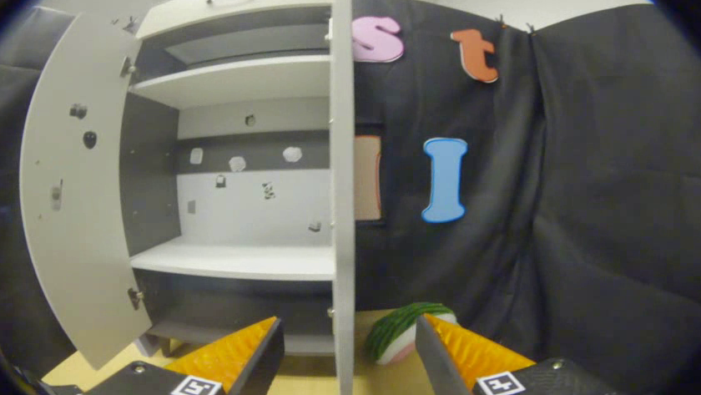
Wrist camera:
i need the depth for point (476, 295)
94.0 cm.
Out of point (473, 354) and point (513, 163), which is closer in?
Point (473, 354).
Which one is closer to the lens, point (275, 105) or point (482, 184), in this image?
Point (275, 105).
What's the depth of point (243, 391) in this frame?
6.8 cm.
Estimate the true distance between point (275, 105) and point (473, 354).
74.6 cm.
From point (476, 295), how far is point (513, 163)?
60.8 cm.
